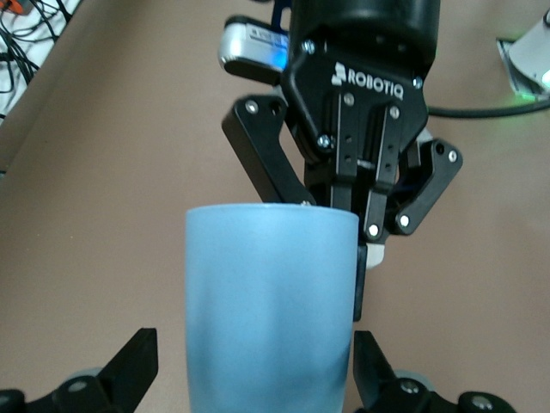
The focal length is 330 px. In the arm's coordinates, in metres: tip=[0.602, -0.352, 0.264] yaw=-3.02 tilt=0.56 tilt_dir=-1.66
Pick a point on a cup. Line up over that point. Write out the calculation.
Cup: pixel (271, 305)
Going straight down, the gripper lands at: (256, 336)
Gap right in the picture ≈ 0.000 m
Gap up in the picture ≈ 0.003 m
Picture right, in the arm's axes = (cos(yaw), sin(yaw)) = (cos(-3.02), sin(-3.02)) = (-0.993, -0.121)
Picture up, in the arm's axes = (-sin(yaw), cos(yaw)) = (0.121, -0.993)
Move = gap right · picture right + gap up · picture up = 0.000 · (-0.993, -0.121) + 0.003 · (0.121, -0.993) = (0.000, -0.003) m
Target = tip + move = (0.602, -0.352) + (0.000, -0.003) = (0.602, -0.355) m
Length of the move = √(0.000² + (-0.003)²) = 0.003 m
Lined up before the move (within 0.02 m)? 0.003 < 0.02, so yes
